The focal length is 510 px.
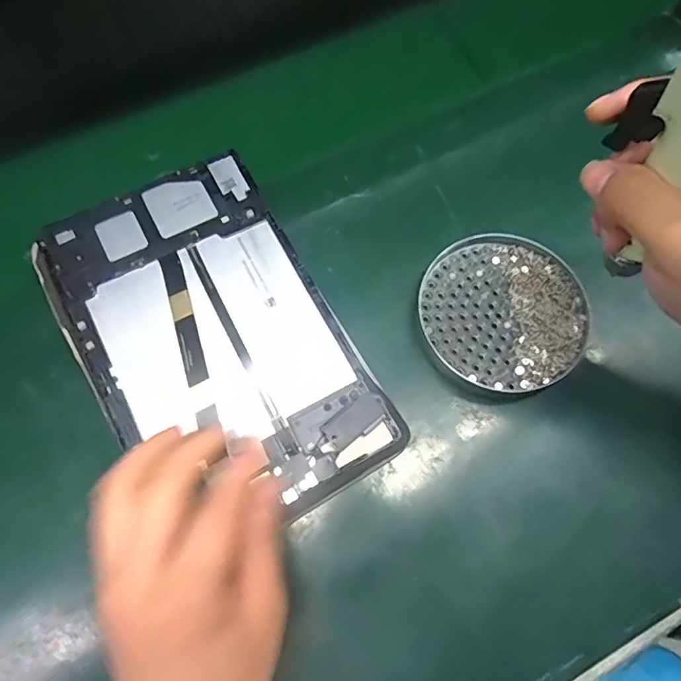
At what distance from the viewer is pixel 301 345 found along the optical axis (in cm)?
33.2

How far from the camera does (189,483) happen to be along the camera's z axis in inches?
9.35

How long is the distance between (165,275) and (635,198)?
273 millimetres

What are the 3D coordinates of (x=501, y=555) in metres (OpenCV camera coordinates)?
(0.099, 0.133, 0.317)

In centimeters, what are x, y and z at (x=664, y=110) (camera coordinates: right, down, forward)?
(12.8, -9.1, 20.2)

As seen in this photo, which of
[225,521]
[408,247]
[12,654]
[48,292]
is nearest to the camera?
[225,521]

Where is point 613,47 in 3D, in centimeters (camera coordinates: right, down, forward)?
(26.3, -28.1, 49.2)

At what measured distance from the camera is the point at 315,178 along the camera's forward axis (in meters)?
0.405

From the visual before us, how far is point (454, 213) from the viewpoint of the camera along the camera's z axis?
15.71 inches

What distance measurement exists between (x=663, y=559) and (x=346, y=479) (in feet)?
0.653

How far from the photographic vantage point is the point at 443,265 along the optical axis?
1.207 ft

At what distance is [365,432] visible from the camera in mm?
309

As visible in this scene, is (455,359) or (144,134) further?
(144,134)

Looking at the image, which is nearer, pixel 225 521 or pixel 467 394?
pixel 225 521

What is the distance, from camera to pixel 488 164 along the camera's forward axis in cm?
39.8

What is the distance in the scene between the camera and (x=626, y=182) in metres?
0.223

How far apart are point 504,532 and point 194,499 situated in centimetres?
19.7

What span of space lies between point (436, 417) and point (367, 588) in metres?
0.115

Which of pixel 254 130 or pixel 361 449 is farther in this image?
pixel 254 130

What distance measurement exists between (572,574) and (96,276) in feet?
1.173

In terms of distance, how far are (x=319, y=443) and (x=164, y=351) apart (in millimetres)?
114

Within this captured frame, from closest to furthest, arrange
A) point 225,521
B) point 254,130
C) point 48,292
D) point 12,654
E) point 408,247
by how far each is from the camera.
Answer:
point 225,521 → point 12,654 → point 48,292 → point 408,247 → point 254,130

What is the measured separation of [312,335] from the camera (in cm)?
33.4
